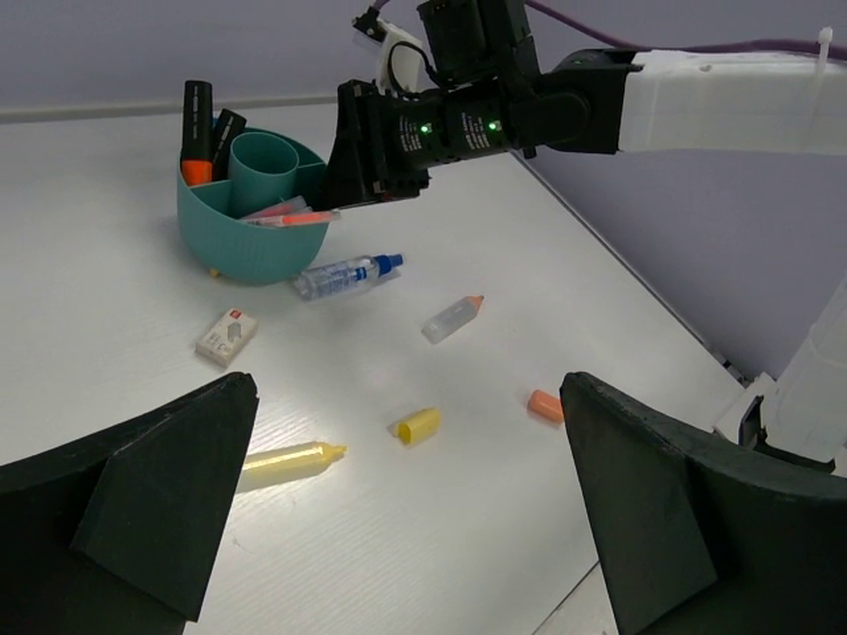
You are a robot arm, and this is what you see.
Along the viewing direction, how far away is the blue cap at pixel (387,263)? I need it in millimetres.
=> ~585 millimetres
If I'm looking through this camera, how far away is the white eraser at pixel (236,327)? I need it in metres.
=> ~0.473 metres
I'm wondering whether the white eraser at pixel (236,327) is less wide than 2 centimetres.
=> no
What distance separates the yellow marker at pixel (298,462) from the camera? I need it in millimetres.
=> ~425 millimetres
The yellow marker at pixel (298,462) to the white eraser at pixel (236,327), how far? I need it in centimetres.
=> ~13.9 centimetres
